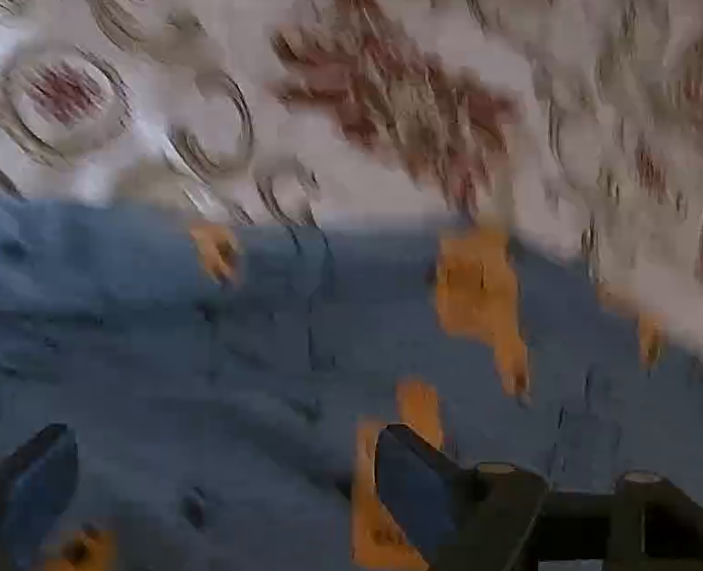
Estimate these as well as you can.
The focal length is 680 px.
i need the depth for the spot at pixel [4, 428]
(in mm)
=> 173
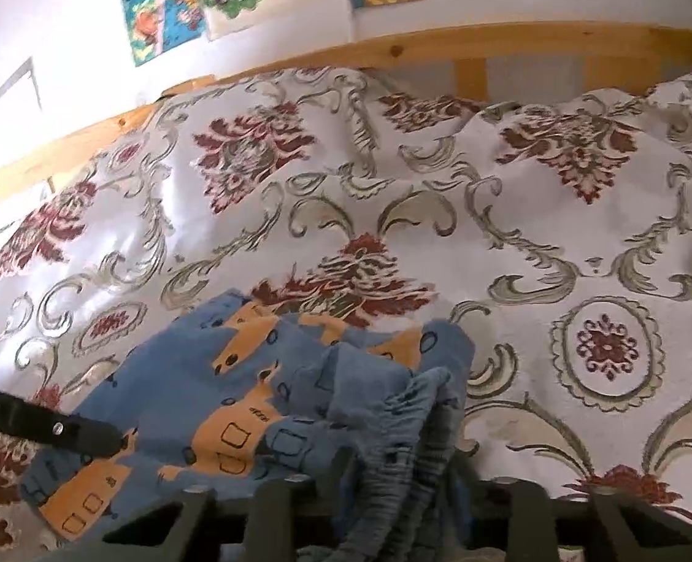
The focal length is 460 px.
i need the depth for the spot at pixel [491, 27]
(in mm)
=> 586
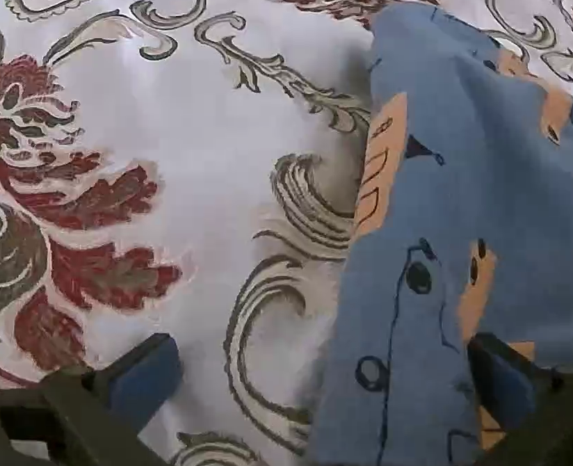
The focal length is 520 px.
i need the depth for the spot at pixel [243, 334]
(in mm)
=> 155
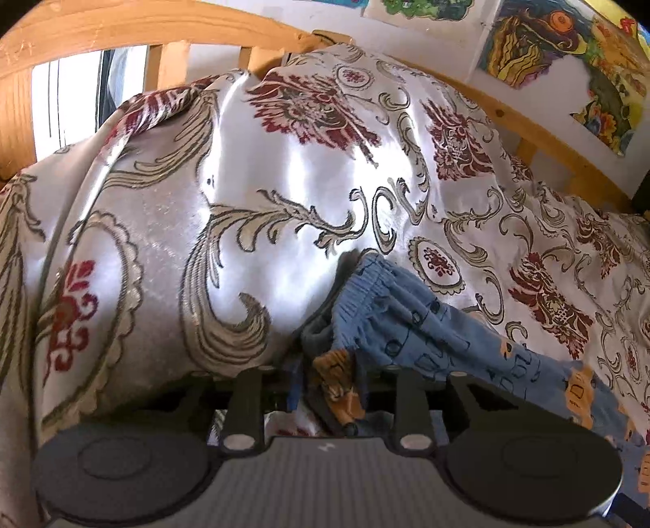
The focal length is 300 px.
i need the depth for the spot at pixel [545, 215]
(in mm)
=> 420
